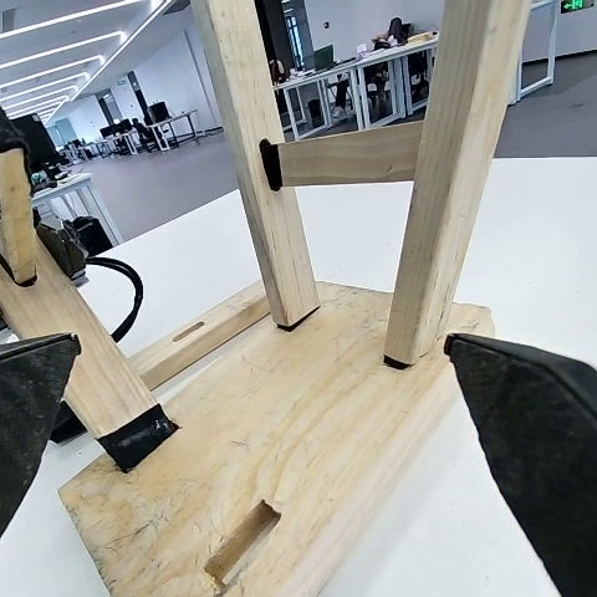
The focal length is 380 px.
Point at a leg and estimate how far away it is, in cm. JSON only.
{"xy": [484, 30], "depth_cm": 11.8}
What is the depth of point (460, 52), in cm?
12.5
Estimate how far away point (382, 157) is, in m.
0.171
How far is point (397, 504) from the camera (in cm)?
16.7
